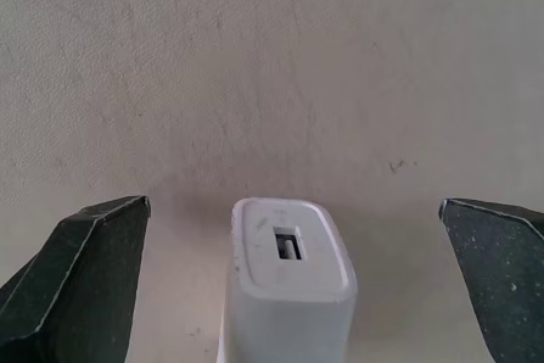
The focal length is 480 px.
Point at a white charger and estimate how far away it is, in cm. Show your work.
Pixel: (291, 291)
Opposite edges: (224, 315), (349, 328)
Size in pixels = √((349 − 224)² + (328 − 315)²) = 126 px
True size ≈ 2.2 cm
Depth = focal length × true size ÷ size in pixels = 480 × 2.2 ÷ 126 = 8.4 cm
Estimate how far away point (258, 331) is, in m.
0.084
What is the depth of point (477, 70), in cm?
10.9
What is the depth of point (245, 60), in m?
0.104
